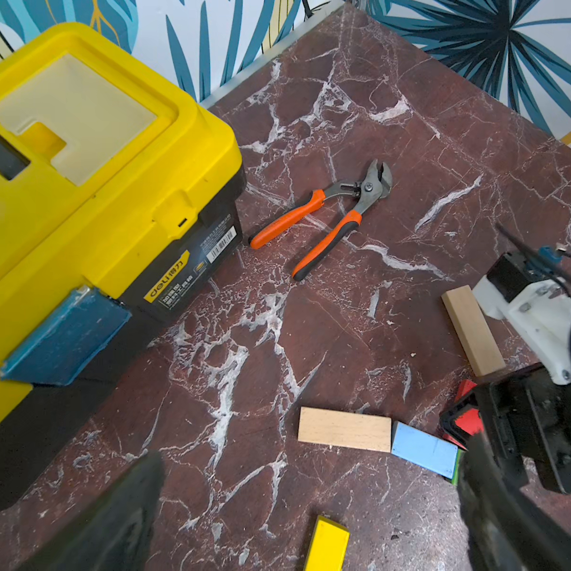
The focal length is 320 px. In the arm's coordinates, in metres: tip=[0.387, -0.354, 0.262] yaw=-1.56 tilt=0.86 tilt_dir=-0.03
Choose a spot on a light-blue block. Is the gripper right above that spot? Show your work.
Light-blue block: at (418, 447)
Spot straight below the gripper: (297, 435)
Offset right in the picture ≈ 0.117 m
Offset up in the picture ≈ -0.009 m
Picture right, in the arm's axes = (cos(yaw), sin(yaw)) = (cos(-1.56), sin(-1.56)) = (0.011, -1.000)
Picture up, in the arm's axes = (-sin(yaw), cos(yaw)) = (1.000, 0.011)
Move = offset right × picture right + offset up × picture up = 0.117 × (0.011, -1.000) + (-0.009) × (1.000, 0.011) = (-0.008, -0.117) m
Target = tip + move = (0.387, -0.354) + (-0.008, -0.117) = (0.379, -0.471) m
Distance to move = √((-0.008)² + (-0.117)²) = 0.117 m
Lined up (within 0.02 m)? 0.117 ≥ 0.02, so no
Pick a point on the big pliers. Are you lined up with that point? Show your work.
Big pliers: at (374, 187)
Spot straight below the gripper: (297, 435)
Offset right in the picture ≈ 0.094 m
Offset up in the picture ≈ 0.270 m
Picture right, in the arm's axes = (cos(yaw), sin(yaw)) = (cos(-1.56), sin(-1.56)) = (0.011, -1.000)
Picture up, in the arm's axes = (-sin(yaw), cos(yaw)) = (1.000, 0.011)
Move = offset right × picture right + offset up × picture up = 0.094 × (0.011, -1.000) + 0.270 × (1.000, 0.011) = (0.271, -0.091) m
Target = tip + move = (0.387, -0.354) + (0.271, -0.091) = (0.658, -0.445) m
Distance to move = √(0.271² + (-0.091)²) = 0.286 m
Lined up (within 0.02 m)? 0.286 ≥ 0.02, so no
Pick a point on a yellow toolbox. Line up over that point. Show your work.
Yellow toolbox: at (44, 211)
Spot straight below the gripper: (297, 435)
Offset right in the picture ≈ -0.157 m
Offset up in the picture ≈ 0.122 m
Picture right, in the arm's axes = (cos(yaw), sin(yaw)) = (cos(-1.56), sin(-1.56)) = (0.011, -1.000)
Picture up, in the arm's axes = (-sin(yaw), cos(yaw)) = (1.000, 0.011)
Move = offset right × picture right + offset up × picture up = -0.157 × (0.011, -1.000) + 0.122 × (1.000, 0.011) = (0.120, 0.158) m
Target = tip + move = (0.387, -0.354) + (0.120, 0.158) = (0.507, -0.196) m
Distance to move = √(0.120² + 0.158²) = 0.198 m
Lined up before the move (within 0.02 m)? 0.198 ≥ 0.02, so no
